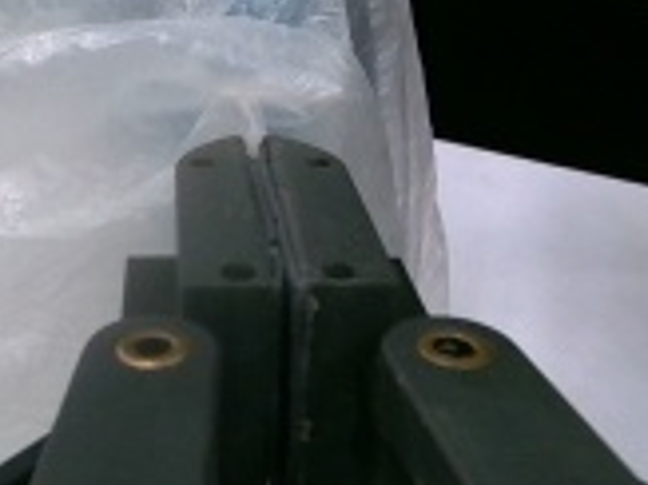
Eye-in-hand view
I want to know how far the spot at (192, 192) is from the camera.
Its depth is about 0.095 m.
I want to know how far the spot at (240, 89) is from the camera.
Its depth is about 0.132 m.
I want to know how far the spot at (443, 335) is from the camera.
Its depth is about 0.076 m.
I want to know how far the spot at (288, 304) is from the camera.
Its depth is about 0.084 m.
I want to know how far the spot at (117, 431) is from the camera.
Its depth is about 0.061 m.
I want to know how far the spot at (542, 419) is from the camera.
Its depth is about 0.067 m.
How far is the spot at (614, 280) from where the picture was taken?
The camera is 0.520 m from the spot at (614, 280).
